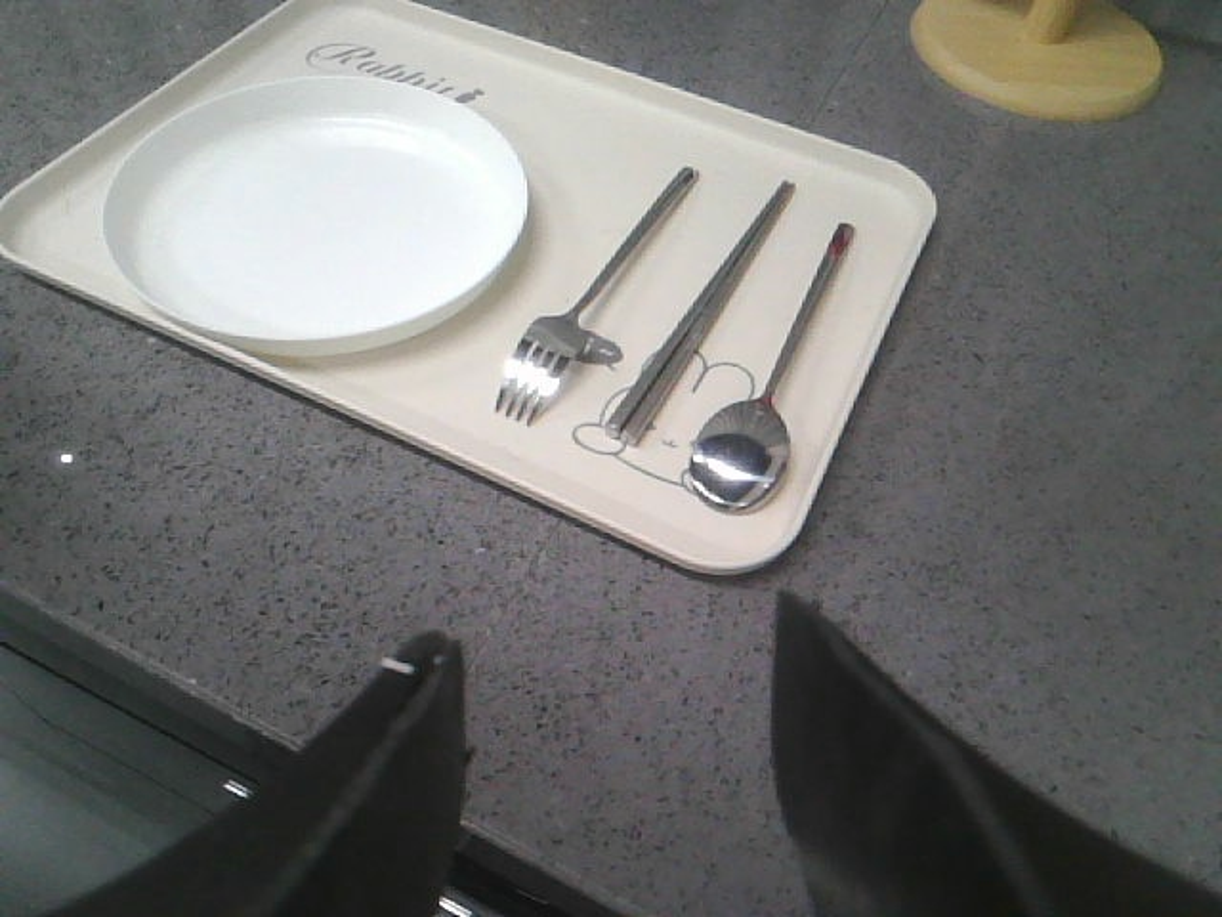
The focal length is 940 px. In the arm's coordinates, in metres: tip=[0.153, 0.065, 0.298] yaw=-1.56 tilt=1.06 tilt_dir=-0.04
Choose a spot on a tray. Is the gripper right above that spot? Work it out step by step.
Tray: pixel (600, 134)
Going straight down, the gripper lands: below the picture
Offset right in the picture: about 0.006 m
Offset up in the picture: about 0.389 m
Picture right, in the arm's axes = (cos(yaw), sin(yaw)) = (cos(-1.56), sin(-1.56)) = (0.011, -1.000)
Picture up, in the arm's axes = (-sin(yaw), cos(yaw)) = (1.000, 0.011)
Move = offset right * picture right + offset up * picture up = 0.006 * (0.011, -1.000) + 0.389 * (1.000, 0.011) = (0.389, -0.002) m
New position = tip + move = (0.153, 0.065) + (0.389, -0.002) = (0.542, 0.063) m
Distance to move = sqrt(0.389^2 + (-0.002)^2) = 0.389 m
Lined up (within 0.02 m)? 0.389 >= 0.02, so no
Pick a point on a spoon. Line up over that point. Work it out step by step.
Spoon: pixel (739, 453)
Going straight down, the gripper lands: below the picture
Offset right in the picture: about 0.059 m
Offset up in the picture: about 0.176 m
Picture right, in the arm's axes = (cos(yaw), sin(yaw)) = (cos(-1.56), sin(-1.56)) = (0.011, -1.000)
Picture up, in the arm's axes = (-sin(yaw), cos(yaw)) = (1.000, 0.011)
Move = offset right * picture right + offset up * picture up = 0.059 * (0.011, -1.000) + 0.176 * (1.000, 0.011) = (0.177, -0.057) m
New position = tip + move = (0.153, 0.065) + (0.177, -0.057) = (0.330, 0.008) m
Distance to move = sqrt(0.177^2 + (-0.057)^2) = 0.186 m
Lined up to begin with (within 0.02 m)? 0.186 >= 0.02, so no
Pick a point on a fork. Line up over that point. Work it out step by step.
Fork: pixel (554, 342)
Going straight down, the gripper lands: below the picture
Offset right in the picture: about -0.014 m
Offset up in the picture: about 0.230 m
Picture right, in the arm's axes = (cos(yaw), sin(yaw)) = (cos(-1.56), sin(-1.56)) = (0.011, -1.000)
Picture up, in the arm's axes = (-sin(yaw), cos(yaw)) = (1.000, 0.011)
Move = offset right * picture right + offset up * picture up = -0.014 * (0.011, -1.000) + 0.230 * (1.000, 0.011) = (0.230, 0.017) m
New position = tip + move = (0.153, 0.065) + (0.230, 0.017) = (0.383, 0.082) m
Distance to move = sqrt(0.230^2 + 0.017^2) = 0.231 m
Lined up to begin with (within 0.02 m)? 0.231 >= 0.02, so no
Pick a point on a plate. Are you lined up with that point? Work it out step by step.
Plate: pixel (316, 214)
Going straight down, the gripper lands: below the picture
Offset right in the picture: about -0.127 m
Offset up in the picture: about 0.311 m
Picture right, in the arm's axes = (cos(yaw), sin(yaw)) = (cos(-1.56), sin(-1.56)) = (0.011, -1.000)
Picture up, in the arm's axes = (-sin(yaw), cos(yaw)) = (1.000, 0.011)
Move = offset right * picture right + offset up * picture up = -0.127 * (0.011, -1.000) + 0.311 * (1.000, 0.011) = (0.310, 0.130) m
New position = tip + move = (0.153, 0.065) + (0.310, 0.130) = (0.463, 0.195) m
Distance to move = sqrt(0.310^2 + 0.130^2) = 0.336 m
Lined up (within 0.02 m)? 0.336 >= 0.02, so no
